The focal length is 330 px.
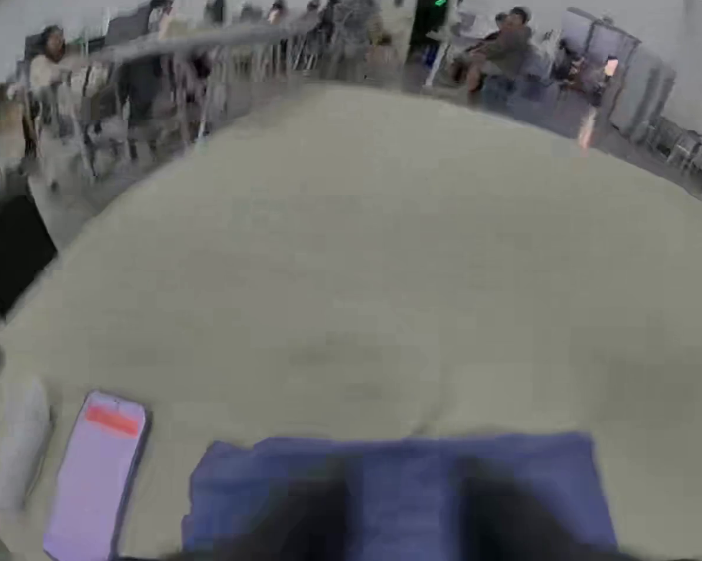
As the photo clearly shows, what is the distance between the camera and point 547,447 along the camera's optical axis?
0.223 m

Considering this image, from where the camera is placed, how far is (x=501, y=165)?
685 millimetres

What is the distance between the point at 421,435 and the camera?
240 millimetres

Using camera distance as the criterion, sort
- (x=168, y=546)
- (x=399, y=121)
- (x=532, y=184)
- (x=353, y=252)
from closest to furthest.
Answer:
(x=168, y=546)
(x=353, y=252)
(x=532, y=184)
(x=399, y=121)

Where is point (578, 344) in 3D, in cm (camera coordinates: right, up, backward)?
(25.0, -6.8, -30.8)

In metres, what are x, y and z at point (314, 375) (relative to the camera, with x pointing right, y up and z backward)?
(-0.033, -0.082, -0.281)

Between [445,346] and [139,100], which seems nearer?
[445,346]

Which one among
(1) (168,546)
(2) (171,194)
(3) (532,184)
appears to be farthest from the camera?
(3) (532,184)

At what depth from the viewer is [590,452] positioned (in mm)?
217

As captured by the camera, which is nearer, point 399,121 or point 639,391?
point 639,391

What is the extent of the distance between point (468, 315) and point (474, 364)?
63 mm

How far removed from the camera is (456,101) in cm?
362.4

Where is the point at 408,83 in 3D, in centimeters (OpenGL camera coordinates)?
(71.0, 279.1, -417.3)

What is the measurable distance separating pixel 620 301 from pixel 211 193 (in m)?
0.644

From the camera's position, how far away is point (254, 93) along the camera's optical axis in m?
3.279

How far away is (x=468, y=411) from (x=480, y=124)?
0.992 metres

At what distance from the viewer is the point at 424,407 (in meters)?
0.259

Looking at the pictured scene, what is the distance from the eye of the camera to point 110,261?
39.0 centimetres

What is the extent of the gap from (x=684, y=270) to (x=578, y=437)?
548 mm

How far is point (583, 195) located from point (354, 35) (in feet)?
13.254

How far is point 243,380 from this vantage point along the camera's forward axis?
27.5cm

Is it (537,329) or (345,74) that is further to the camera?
(345,74)

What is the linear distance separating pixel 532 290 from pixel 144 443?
1.456ft
